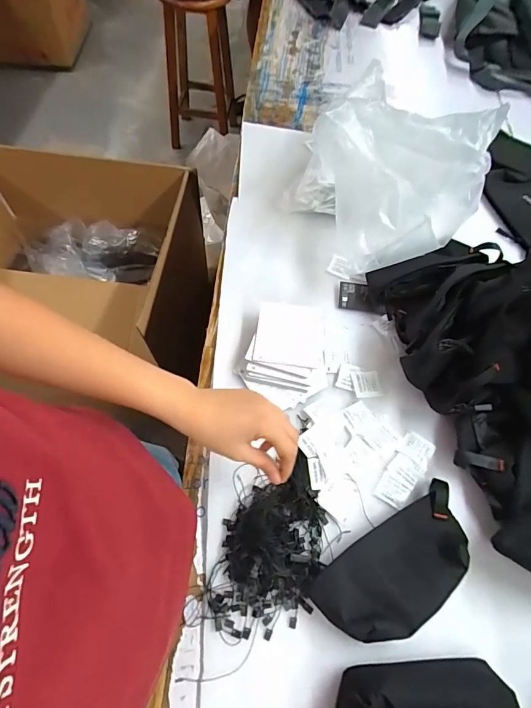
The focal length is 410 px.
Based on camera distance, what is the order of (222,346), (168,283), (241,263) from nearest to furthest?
1. (222,346)
2. (241,263)
3. (168,283)

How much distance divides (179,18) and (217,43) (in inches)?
10.50

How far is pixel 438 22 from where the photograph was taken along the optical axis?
129.0 cm

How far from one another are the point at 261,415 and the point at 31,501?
0.222 metres

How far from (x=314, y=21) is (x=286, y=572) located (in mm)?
1504

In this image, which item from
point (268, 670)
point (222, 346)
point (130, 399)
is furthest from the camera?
point (222, 346)

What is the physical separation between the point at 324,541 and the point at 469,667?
18.6 cm

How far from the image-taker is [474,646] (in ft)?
1.516

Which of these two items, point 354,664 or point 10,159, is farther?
point 10,159

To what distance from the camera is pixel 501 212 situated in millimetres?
815

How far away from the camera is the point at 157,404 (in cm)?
37.9

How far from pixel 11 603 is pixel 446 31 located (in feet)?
5.684

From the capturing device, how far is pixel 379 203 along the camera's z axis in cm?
61.5

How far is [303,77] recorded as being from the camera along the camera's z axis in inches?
40.99

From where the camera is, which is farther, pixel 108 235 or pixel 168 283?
pixel 168 283

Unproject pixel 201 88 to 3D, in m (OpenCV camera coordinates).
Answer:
(-0.343, -1.429, 2.212)

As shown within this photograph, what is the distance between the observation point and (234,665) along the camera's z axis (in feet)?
1.400

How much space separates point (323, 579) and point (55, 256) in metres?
1.082

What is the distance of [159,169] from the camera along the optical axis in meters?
1.080

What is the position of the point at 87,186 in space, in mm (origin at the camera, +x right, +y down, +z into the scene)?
(-486, -457, 1121)

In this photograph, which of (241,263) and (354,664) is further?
(241,263)

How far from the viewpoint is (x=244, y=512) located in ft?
1.613

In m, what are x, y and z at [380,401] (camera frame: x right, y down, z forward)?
(0.164, 0.067, 0.588)
